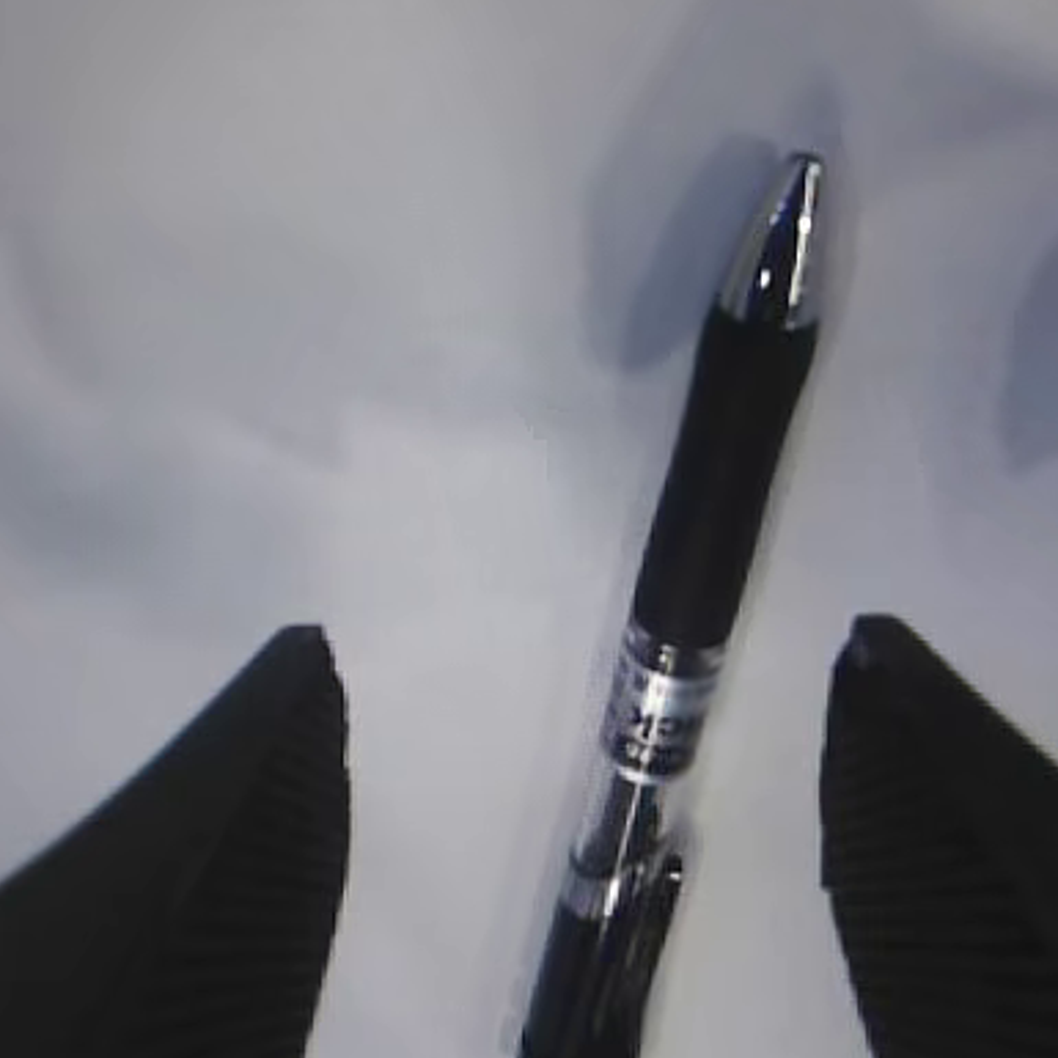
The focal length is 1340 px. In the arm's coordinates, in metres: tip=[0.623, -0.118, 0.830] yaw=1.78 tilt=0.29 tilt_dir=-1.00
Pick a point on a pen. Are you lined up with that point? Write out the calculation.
Pen: pixel (699, 625)
Going straight down, the gripper lands at: (650, 456)
Offset right in the picture ≈ 0.009 m
Offset up in the picture ≈ -0.012 m
Picture right, in the arm's axes = (cos(yaw), sin(yaw)) = (cos(1.78), sin(1.78)) = (-0.208, 0.978)
Picture up, in the arm's axes = (-sin(yaw), cos(yaw)) = (-0.978, -0.208)
Move = offset right * picture right + offset up * picture up = 0.009 * (-0.208, 0.978) + (-0.012) * (-0.978, -0.208) = (0.010, 0.011) m
Goal = tip + move = (0.623, -0.118) + (0.010, 0.011) = (0.633, -0.107) m
Length of the move = sqrt(0.010^2 + 0.011^2) = 0.015 m
Lined up (within 0.02 m)? 0.015 < 0.02, so yes
